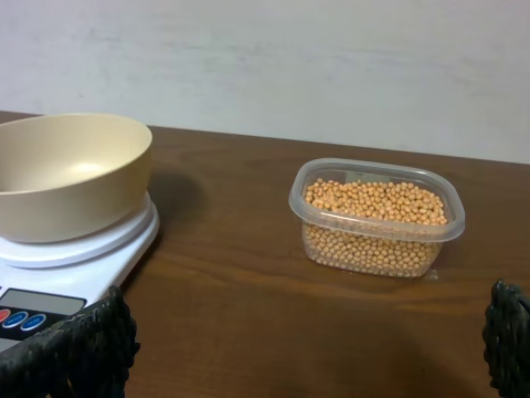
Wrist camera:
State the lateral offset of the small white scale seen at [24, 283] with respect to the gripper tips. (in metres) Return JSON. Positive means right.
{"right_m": -0.230}
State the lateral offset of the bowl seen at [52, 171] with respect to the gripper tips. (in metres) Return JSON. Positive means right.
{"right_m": -0.271}
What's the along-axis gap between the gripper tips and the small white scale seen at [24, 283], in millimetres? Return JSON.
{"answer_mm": 163}
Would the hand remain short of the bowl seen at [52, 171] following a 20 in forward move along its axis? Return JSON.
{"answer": false}
